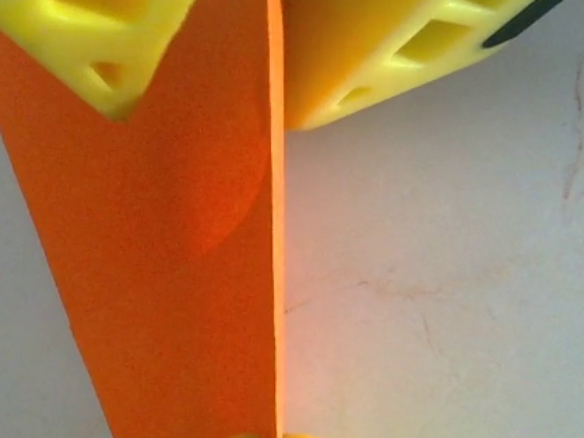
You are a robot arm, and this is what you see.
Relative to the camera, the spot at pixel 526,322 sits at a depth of 11 cm.
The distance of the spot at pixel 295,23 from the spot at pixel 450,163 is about 5 cm.
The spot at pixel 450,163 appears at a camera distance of 12 cm.
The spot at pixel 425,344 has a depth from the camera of 11 cm.
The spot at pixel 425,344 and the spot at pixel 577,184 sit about 5 cm from each other.
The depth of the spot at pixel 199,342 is 10 cm.
